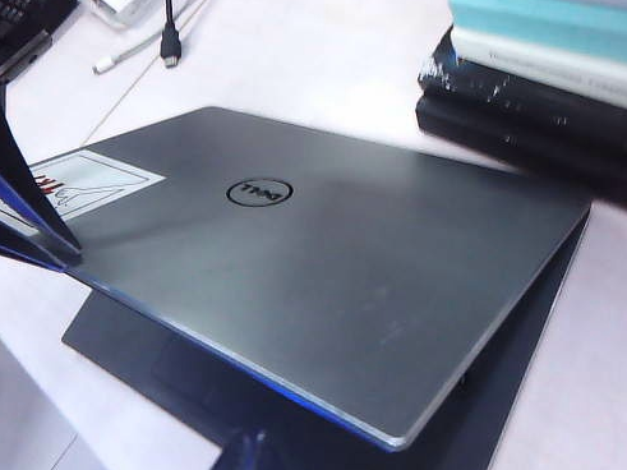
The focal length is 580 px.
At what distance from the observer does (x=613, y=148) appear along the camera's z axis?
0.327 meters

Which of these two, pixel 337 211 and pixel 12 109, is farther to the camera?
pixel 12 109

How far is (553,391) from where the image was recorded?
0.319 m

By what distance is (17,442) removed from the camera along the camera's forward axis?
49.79 inches

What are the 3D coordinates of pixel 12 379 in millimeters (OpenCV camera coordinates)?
(-693, 333, 1352)

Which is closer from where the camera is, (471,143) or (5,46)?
(5,46)

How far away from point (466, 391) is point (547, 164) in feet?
0.485

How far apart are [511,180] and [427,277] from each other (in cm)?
13.5

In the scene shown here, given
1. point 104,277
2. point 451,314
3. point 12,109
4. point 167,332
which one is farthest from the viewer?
point 12,109

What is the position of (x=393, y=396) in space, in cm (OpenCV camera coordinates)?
(2.7, 5.4, 19.7)

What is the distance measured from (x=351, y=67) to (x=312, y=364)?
1.105 ft

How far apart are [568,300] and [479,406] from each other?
8.1cm

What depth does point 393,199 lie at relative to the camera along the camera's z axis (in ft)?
1.104

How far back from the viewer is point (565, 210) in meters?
0.325

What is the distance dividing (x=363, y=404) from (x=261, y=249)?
0.113 metres

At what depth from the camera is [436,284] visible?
0.258 m

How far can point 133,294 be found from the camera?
25.5 centimetres

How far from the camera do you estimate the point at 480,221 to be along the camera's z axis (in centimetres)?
31.1

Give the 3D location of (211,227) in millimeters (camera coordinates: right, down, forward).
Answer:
(-54, -4, 309)

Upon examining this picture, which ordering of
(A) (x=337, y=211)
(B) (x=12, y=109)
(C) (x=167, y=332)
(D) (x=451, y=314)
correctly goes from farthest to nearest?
(B) (x=12, y=109) > (C) (x=167, y=332) > (A) (x=337, y=211) > (D) (x=451, y=314)

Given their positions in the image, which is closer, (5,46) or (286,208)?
(5,46)

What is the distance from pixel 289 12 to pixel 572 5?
1.007ft

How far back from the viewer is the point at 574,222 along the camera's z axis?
1.019ft
